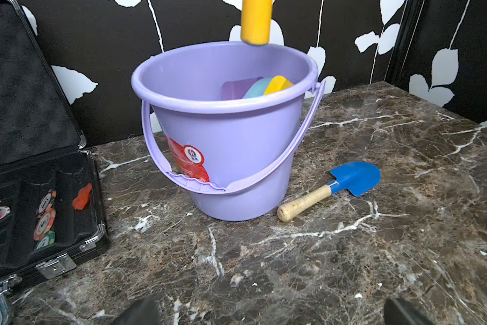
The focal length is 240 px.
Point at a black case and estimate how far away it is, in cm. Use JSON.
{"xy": [12, 141], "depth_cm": 35.9}
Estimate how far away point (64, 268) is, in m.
0.265
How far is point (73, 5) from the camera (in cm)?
38.3
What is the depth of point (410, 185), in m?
0.387
